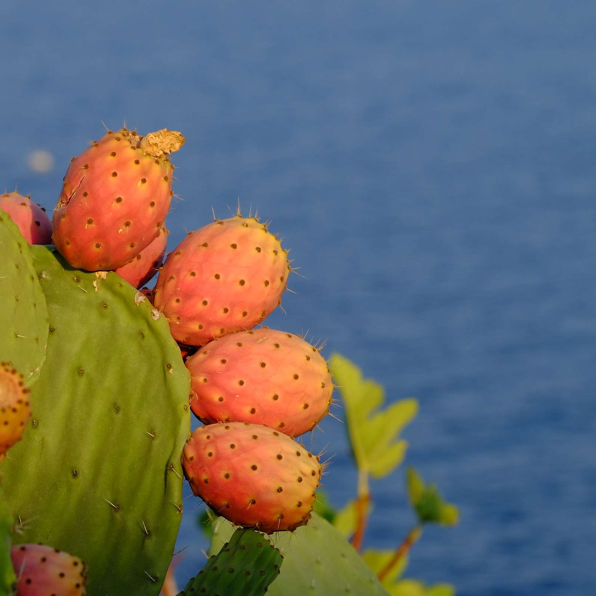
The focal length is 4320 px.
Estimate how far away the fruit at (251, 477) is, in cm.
225.0
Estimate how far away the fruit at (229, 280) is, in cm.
225.0
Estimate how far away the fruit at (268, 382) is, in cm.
225.0
